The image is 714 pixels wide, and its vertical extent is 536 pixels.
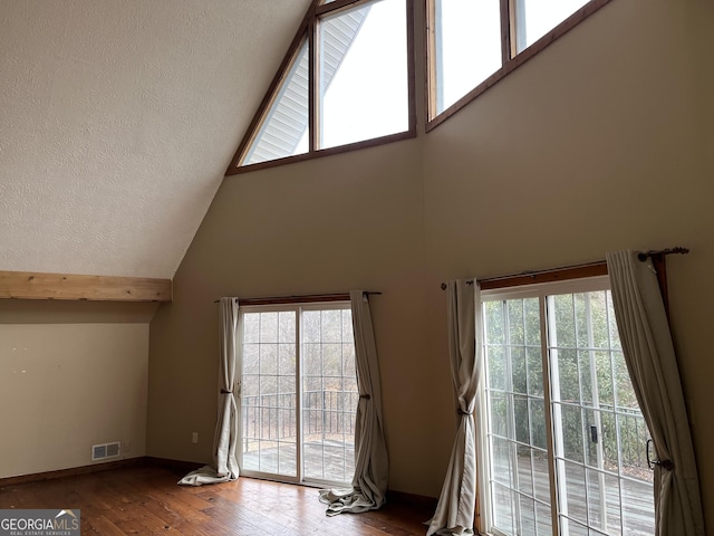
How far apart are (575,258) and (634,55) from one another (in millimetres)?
1148

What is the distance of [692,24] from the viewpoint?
2.55 metres

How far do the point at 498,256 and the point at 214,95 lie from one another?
10.7 feet

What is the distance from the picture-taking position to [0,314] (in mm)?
5598

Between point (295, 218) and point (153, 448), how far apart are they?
3284 millimetres

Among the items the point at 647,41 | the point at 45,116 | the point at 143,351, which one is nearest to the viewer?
the point at 647,41

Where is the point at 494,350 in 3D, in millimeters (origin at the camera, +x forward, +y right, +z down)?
(3994, 1025, 610)

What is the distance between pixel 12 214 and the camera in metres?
4.88

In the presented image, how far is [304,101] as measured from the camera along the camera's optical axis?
18.9 feet

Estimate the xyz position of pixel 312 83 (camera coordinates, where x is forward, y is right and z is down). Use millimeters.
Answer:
(5664, -465, -1949)

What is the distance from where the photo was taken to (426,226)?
15.6 feet

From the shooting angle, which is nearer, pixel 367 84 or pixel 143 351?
pixel 367 84

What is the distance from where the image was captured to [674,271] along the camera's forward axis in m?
2.63

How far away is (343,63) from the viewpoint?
18.0 ft

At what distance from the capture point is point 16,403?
18.6 feet

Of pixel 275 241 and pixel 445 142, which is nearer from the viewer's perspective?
pixel 445 142

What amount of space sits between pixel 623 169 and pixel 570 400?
1.39 metres

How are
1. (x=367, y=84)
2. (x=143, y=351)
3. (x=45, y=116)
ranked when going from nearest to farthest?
(x=45, y=116) → (x=367, y=84) → (x=143, y=351)

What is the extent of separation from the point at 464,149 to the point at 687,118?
191cm

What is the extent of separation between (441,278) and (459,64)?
1823 millimetres

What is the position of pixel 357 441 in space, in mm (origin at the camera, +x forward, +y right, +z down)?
(4898, 5, 1584)

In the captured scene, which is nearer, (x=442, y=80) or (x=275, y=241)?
(x=442, y=80)

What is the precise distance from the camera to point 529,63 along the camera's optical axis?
365cm
